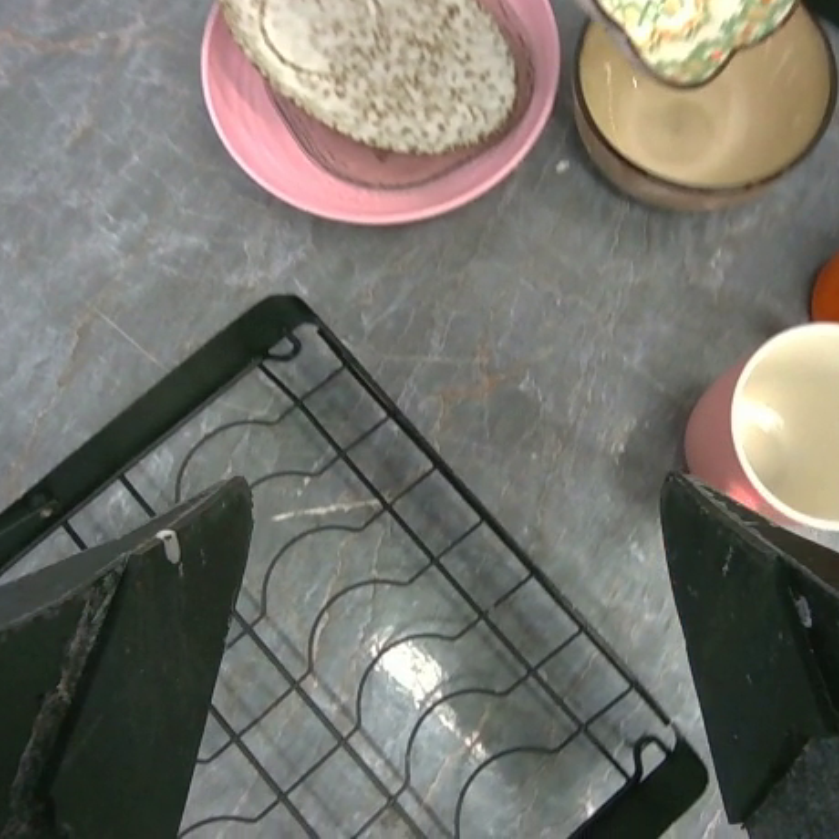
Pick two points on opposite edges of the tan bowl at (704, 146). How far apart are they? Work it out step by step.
True size ≈ 12.7 cm
Edge pixels: (576, 122), (835, 102)
Size in the image = √((835 − 576)² + (122 − 102)²) = 260 px
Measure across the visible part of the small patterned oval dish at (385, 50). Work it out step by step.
True size ≈ 14.5 cm
Edge pixels: (250, 59), (513, 59)
Size in the image = 513 − 250 = 263 px
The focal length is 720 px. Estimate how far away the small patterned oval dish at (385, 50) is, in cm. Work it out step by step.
Depth = focal length × true size ÷ size in the image = 720 × 14.5 ÷ 263 = 39.7 cm
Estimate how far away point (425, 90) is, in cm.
39.9
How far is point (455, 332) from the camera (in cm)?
39.6
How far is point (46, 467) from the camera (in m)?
0.384
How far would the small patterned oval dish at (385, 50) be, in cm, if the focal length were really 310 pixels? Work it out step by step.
Depth = focal length × true size ÷ size in the image = 310 × 14.5 ÷ 263 = 17.1 cm
